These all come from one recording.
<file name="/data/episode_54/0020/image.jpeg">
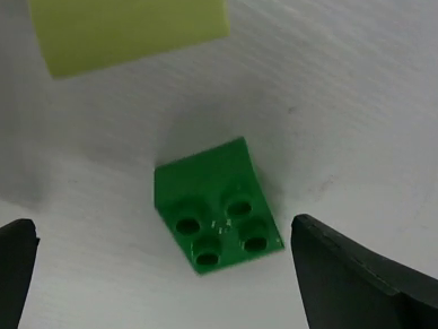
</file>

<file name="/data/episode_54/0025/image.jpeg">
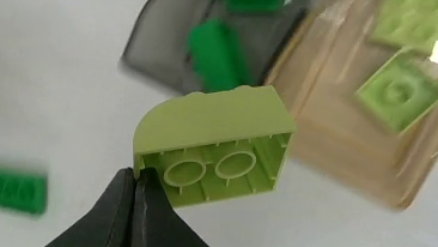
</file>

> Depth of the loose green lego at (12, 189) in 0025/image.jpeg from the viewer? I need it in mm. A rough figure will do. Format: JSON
{"answer_mm": 383}
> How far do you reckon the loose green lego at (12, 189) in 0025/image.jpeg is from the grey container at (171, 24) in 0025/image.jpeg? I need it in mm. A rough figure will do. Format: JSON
{"answer_mm": 186}
